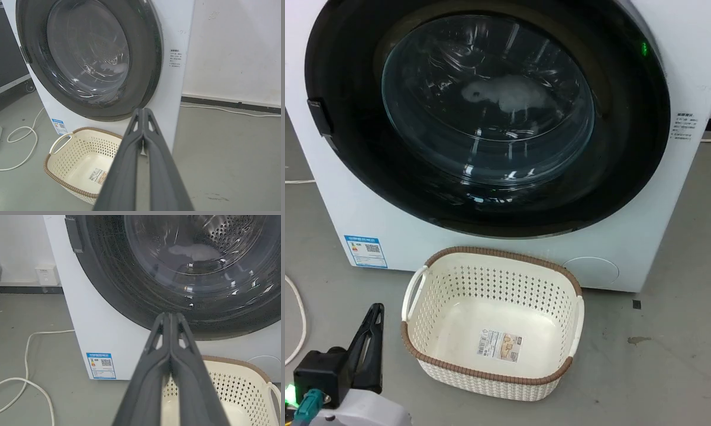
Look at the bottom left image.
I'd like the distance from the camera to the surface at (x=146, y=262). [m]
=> 0.473
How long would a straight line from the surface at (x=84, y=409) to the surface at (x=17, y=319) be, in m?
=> 0.620
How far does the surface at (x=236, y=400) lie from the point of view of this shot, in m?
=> 0.596
